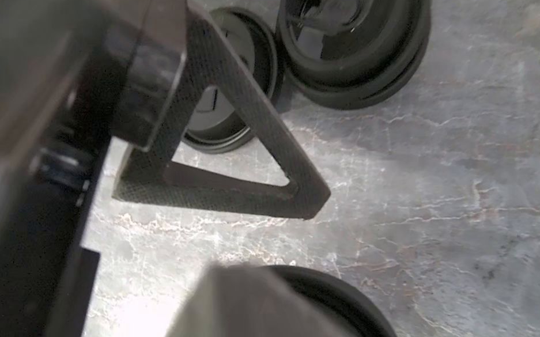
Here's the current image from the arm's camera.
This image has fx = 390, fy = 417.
If you measured straight from the spot at <450, 220> to the spot at <79, 271> with a ruler, what would you get? Report lengths in centimetres.
=> 19.8
Would the spot at <468, 6> be more than 44 centimeters from the camera in this shot?
=> No.
What's the straight distance from the spot at <356, 284> over to the spot at <122, 190>? Report lengths in centimetres.
=> 14.7
